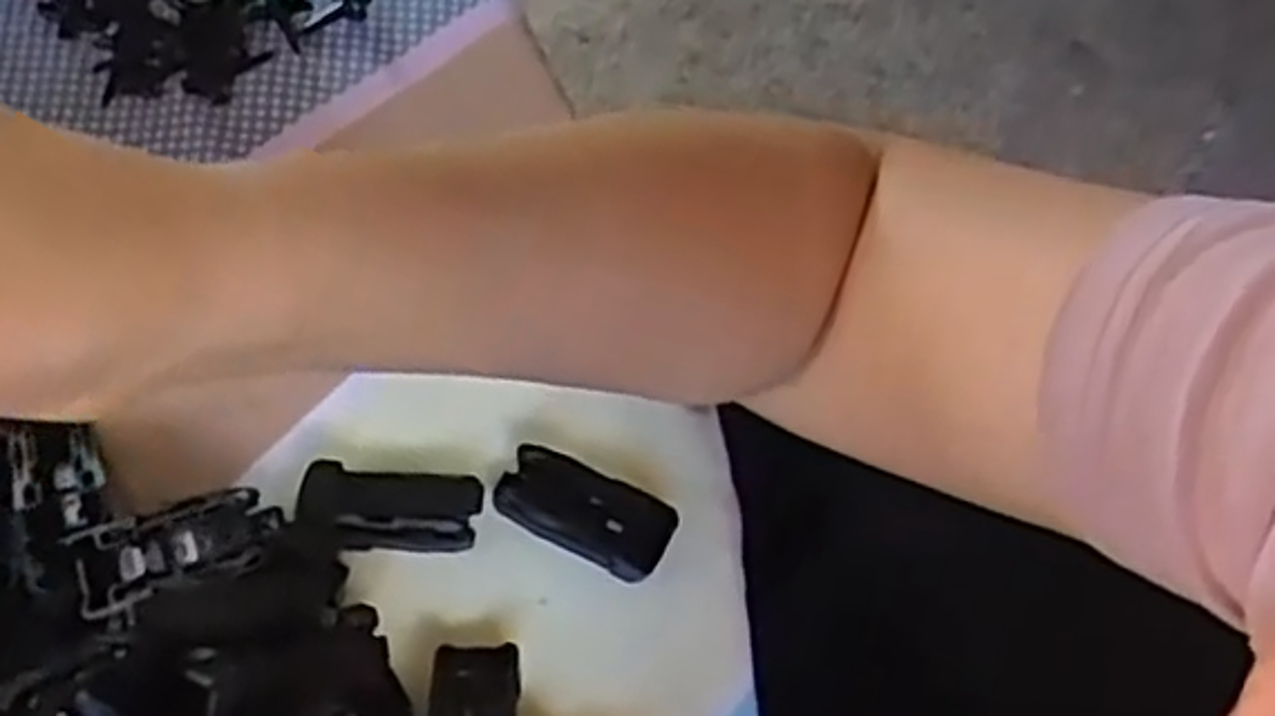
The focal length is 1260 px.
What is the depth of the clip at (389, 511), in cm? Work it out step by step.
Endpoints: (297, 493), (476, 514)
Actual span ~ 4.7 cm
Apparent span = sqrt((476 - 297)**2 + (514 - 493)**2) = 180 px
Depth = focal length * actual span / apparent span = 1260 * 4.7 / 180 = 32.9 cm
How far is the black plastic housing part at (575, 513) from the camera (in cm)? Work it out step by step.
Endpoints: (505, 473), (662, 555)
Actual span ~ 4.7 cm
Apparent span = sqrt((662 - 505)**2 + (555 - 473)**2) = 177 px
Depth = focal length * actual span / apparent span = 1260 * 4.7 / 177 = 33.5 cm
